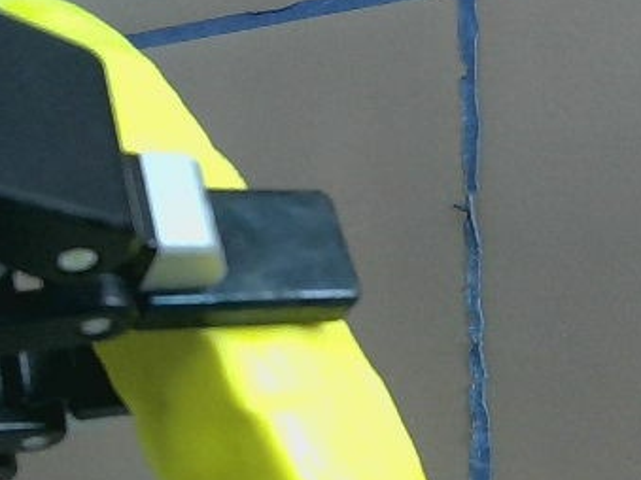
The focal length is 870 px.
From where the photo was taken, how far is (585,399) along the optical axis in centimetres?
36.8

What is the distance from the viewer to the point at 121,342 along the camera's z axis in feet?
0.494

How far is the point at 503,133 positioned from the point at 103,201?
312 millimetres

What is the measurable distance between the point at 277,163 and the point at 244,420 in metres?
0.310

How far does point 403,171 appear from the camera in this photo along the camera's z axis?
1.356 ft

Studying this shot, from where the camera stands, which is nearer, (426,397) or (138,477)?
(426,397)

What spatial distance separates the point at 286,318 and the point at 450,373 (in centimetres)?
25.7

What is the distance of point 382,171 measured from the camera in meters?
0.417

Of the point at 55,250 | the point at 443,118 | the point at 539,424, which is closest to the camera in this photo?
the point at 55,250

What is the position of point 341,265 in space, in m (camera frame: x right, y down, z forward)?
(0.004, 0.004, 0.150)

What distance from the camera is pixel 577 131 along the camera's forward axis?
390 mm

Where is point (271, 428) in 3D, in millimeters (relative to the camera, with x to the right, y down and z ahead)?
(-8, 29, 132)

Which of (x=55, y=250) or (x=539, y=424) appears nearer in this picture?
(x=55, y=250)

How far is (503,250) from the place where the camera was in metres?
0.391

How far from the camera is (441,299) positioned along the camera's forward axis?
0.396 metres

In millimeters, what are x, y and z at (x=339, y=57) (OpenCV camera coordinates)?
(9, -90, 436)

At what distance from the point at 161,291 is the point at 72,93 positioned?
3.2 cm

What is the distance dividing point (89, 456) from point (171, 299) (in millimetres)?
342

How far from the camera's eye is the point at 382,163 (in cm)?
41.8

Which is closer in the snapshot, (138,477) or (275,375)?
(275,375)

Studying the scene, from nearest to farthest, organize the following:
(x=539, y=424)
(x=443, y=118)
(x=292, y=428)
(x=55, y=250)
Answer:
(x=55, y=250) < (x=292, y=428) < (x=539, y=424) < (x=443, y=118)

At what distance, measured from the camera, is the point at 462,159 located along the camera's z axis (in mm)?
405

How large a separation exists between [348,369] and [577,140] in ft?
0.892
